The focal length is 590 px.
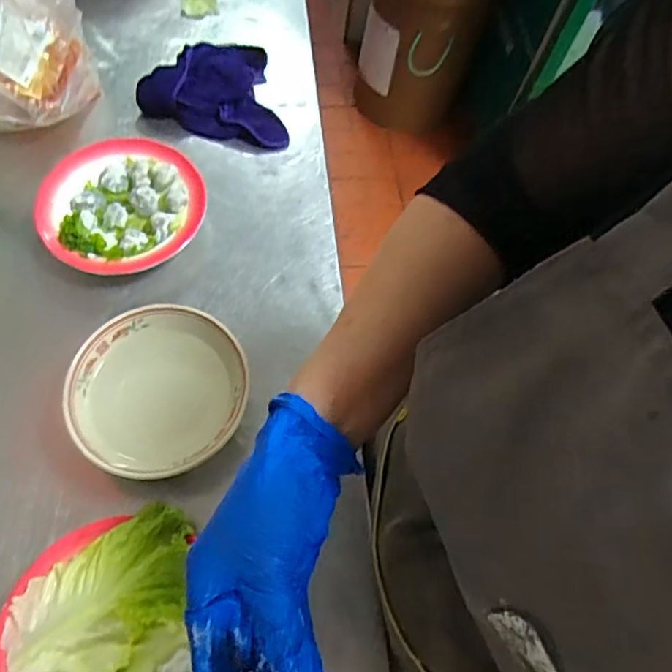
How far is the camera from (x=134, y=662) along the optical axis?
406 millimetres

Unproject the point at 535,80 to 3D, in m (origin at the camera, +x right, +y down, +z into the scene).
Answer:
(0.443, -0.575, 1.328)

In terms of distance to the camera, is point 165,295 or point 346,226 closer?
point 165,295

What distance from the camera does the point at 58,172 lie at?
59.5cm

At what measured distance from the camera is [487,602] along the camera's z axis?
23.9 centimetres

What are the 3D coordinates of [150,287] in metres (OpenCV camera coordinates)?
(-0.180, -0.047, 0.555)

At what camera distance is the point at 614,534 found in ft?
0.672

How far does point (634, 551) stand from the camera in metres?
0.200

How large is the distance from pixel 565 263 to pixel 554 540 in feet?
0.321

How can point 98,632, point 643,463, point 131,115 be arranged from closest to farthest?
point 643,463, point 98,632, point 131,115

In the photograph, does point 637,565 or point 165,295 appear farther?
point 165,295

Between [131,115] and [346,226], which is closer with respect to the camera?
[131,115]

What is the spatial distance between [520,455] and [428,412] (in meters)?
0.050

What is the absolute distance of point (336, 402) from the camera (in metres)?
0.331

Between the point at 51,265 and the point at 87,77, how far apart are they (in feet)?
0.806

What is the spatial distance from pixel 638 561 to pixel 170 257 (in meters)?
0.467

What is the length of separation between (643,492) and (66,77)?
651 mm

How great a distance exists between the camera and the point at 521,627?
0.227 meters

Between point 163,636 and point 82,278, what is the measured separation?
12.64 inches

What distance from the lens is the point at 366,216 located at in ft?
4.849

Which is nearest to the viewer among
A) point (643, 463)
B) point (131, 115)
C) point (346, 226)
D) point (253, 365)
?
point (643, 463)

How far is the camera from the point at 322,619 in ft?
1.469

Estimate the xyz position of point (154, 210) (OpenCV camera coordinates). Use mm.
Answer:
(-183, -127, 573)
